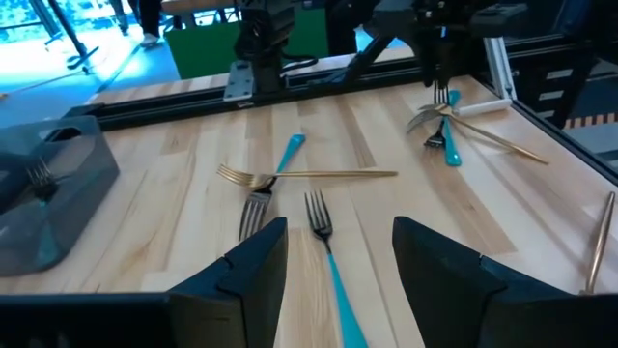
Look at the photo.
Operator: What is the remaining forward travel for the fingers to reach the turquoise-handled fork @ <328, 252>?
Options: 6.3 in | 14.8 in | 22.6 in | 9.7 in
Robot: 6.3 in
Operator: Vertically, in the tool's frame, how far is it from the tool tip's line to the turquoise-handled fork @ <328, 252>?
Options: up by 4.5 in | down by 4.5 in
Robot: down by 4.5 in
